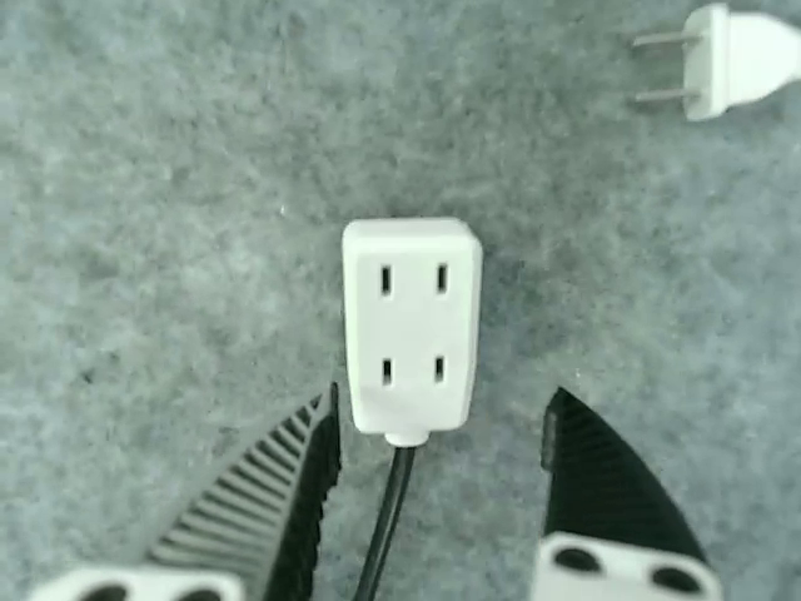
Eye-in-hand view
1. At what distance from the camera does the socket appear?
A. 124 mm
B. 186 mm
A. 124 mm
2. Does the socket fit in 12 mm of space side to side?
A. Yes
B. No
B. No
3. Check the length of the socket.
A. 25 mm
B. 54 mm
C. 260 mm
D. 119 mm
B. 54 mm
